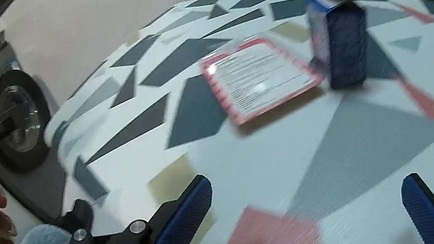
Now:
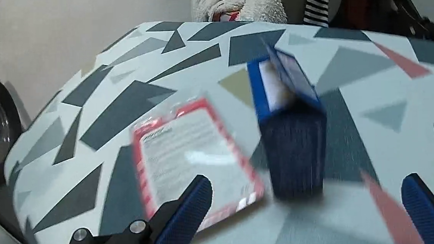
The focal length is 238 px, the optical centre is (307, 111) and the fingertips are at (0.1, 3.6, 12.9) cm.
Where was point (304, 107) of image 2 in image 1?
[352, 6]
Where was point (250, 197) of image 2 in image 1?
[312, 83]
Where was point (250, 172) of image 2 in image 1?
[311, 70]
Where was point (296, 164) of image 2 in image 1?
[347, 52]
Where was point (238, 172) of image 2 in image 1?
[300, 73]
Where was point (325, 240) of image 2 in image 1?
[372, 111]
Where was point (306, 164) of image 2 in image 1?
[354, 55]
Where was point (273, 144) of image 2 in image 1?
[333, 33]
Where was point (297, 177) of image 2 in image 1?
[348, 66]
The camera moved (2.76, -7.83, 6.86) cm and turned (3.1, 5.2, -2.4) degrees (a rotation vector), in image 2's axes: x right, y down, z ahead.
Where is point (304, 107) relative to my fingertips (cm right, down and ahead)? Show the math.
Same point in image 1: (352, 6)
Lens distortion: too large to triangulate
Estimated depth ≈ 13.1 cm
Right of the camera = (x - centre x) × depth / focal length = (304 - 307) × 13.1 / 238 = -0.2 cm
Down from the camera = (y - centre y) × depth / focal length = (107 - 111) × 13.1 / 238 = -0.2 cm
From the fingertips = (right, down, depth) - fingertips = (-0.2, -0.2, 13.1) - (0.1, 3.6, 12.9) = (-0.3, -3.8, 0.2) cm
Would closing now pinch that exact spot? no
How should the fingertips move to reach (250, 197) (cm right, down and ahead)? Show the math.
Same point in image 1: (312, 83)
Lens distortion: small
With the camera's turn undone = (312, 83) rotated by (-3.1, -5.2, 2.4) degrees = (291, 96)
Disparity in y = 96 - 197 = -101 px
Pixels from centre = 96 - 111 = -15 px
Depth = (focal length × move down - pixels from centre × move ahead) / disparity = (238 × (-7.83) - (-15) × 6.86) / (-101) = (-1863.54 - (-102.9)) / (-101) = -1760.64 / (-101) = 17.4 cm
Right of the camera ≈ -4.5 cm
Down from the camera ≈ 6.7 cm
From the fingertips = (right, down, depth) - fingertips = (-4.5, 6.7, 17.4) - (0.1, 3.6, 12.9) = (-4.6, 3.1, 4.5) cm
Would closing now pinch that exact spot? no
